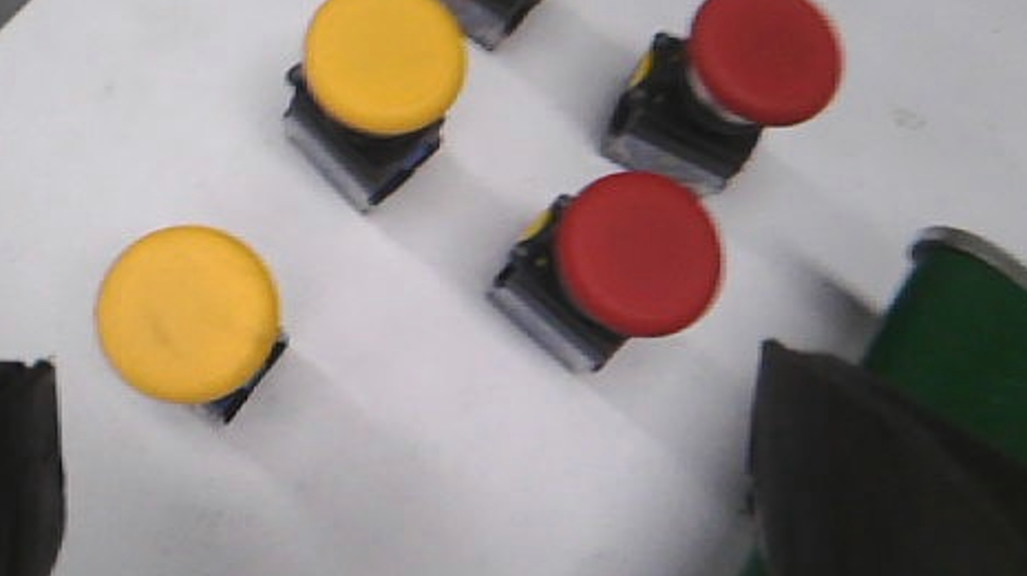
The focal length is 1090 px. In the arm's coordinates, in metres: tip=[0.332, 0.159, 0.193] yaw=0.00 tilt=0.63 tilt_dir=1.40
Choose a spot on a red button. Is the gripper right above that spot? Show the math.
Red button: pixel (637, 239)
Where the gripper would land: (295, 476)
Offset right in the picture ≈ 0.069 m
Offset up in the picture ≈ 0.054 m
Picture right, in the arm's axes = (cos(yaw), sin(yaw)) = (cos(0.00), sin(0.00)) = (1.000, 0.000)
Picture up, in the arm's axes = (-sin(yaw), cos(yaw)) = (0.000, 1.000)
Move = offset right × picture right + offset up × picture up = 0.069 × (1.000, 0.000) + 0.054 × (0.000, 1.000) = (0.069, 0.054) m
Goal = tip + move = (0.332, 0.159) + (0.069, 0.054) = (0.401, 0.213) m
Distance to move = √(0.069² + 0.054²) = 0.088 m
Lined up (within 0.02 m)? 0.088 ≥ 0.02, so no
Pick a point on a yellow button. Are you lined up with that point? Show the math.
Yellow button: pixel (191, 310)
Where the gripper would land: (295, 476)
Offset right in the picture ≈ -0.028 m
Offset up in the picture ≈ 0.033 m
Picture right, in the arm's axes = (cos(yaw), sin(yaw)) = (cos(0.00), sin(0.00)) = (1.000, 0.000)
Picture up, in the arm's axes = (-sin(yaw), cos(yaw)) = (0.000, 1.000)
Move = offset right × picture right + offset up × picture up = -0.028 × (1.000, 0.000) + 0.033 × (0.000, 1.000) = (-0.028, 0.033) m
Goal = tip + move = (0.332, 0.159) + (-0.028, 0.033) = (0.304, 0.192) m
Distance to move = √((-0.028)² + 0.033²) = 0.043 m
Lined up (within 0.02 m)? 0.043 ≥ 0.02, so no
